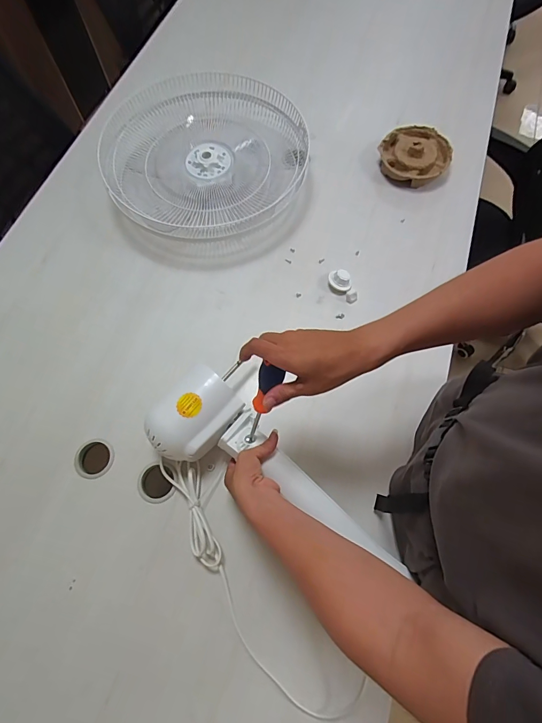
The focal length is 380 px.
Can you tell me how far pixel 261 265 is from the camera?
2.606 feet

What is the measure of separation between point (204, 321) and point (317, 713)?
2.133ft

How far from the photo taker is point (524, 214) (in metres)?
1.134

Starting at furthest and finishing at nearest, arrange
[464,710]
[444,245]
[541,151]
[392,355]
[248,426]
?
[541,151]
[444,245]
[248,426]
[392,355]
[464,710]

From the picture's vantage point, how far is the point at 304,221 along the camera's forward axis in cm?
83.2

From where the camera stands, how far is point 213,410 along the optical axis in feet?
1.958

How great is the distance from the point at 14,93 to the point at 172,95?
38.0 centimetres

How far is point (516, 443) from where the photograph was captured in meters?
0.313

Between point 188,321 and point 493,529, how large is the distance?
62.3 cm

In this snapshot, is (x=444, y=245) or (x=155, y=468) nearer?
(x=155, y=468)

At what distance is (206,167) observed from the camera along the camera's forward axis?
0.817 metres

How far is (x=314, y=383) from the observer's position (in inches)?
17.08

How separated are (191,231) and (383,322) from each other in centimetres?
50.7

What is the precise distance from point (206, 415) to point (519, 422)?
1.361ft

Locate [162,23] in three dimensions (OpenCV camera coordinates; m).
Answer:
(-0.381, -1.190, 1.325)

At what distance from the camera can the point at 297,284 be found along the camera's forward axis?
2.566 feet

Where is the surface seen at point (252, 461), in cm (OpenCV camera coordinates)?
(-2.6, 14.4, 54.0)

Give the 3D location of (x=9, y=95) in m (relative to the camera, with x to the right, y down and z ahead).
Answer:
(-0.615, -0.626, 0.885)

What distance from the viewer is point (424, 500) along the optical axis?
46.2cm

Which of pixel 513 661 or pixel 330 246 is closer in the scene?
pixel 513 661

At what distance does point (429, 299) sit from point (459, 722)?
0.354 meters

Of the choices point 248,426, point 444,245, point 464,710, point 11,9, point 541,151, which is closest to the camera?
point 464,710

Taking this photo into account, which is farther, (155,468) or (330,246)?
(330,246)
